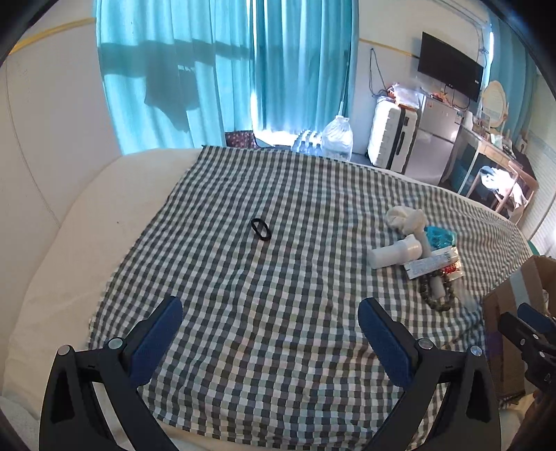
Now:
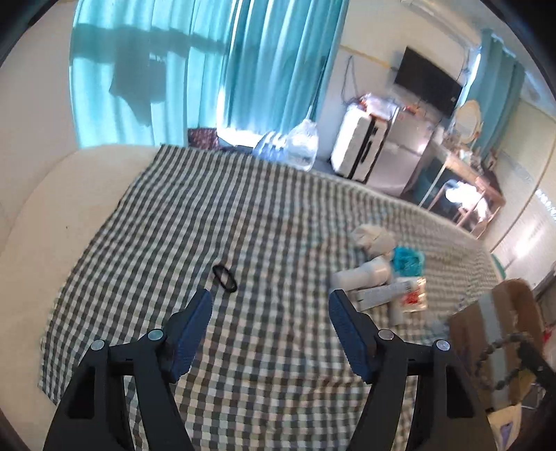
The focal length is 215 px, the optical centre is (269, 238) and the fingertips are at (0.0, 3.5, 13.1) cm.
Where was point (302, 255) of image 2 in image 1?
[339, 236]
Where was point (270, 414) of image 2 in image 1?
[307, 382]
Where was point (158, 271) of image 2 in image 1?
[207, 253]
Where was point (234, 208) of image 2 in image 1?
[275, 197]
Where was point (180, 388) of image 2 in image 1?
[223, 355]
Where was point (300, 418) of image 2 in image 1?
[335, 387]
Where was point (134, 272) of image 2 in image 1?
[185, 255]
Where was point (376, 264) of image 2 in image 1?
[409, 242]
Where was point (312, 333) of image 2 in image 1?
[349, 306]
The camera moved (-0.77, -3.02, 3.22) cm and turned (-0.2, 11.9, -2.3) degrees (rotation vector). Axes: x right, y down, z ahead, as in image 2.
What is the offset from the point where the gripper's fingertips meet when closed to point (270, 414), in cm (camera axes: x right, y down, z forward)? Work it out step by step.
Match in image 1: (307, 382)
Lens distortion: too large to triangulate
Depth by eye ≈ 18.6 cm
Right of the camera ≈ 0.1 cm
Down from the camera ≈ 20.5 cm
Offset = (right, down, depth) − fingertips = (0.1, 20.5, 18.6) − (0.0, 3.5, 13.1) = (0.1, 17.0, 5.5) cm
Between the fingers? no
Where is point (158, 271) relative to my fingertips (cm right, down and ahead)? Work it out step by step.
Match in image 1: (207, 253)
Lens distortion: too large to triangulate
Depth by eye ≈ 28.5 cm
Right of the camera ≈ -16.5 cm
Down from the camera ≈ 4.9 cm
Offset = (right, down, depth) − fingertips = (-16.5, 4.9, 28.5) − (0.0, 3.5, 13.1) = (-16.5, 1.4, 15.4) cm
Between the fingers? no
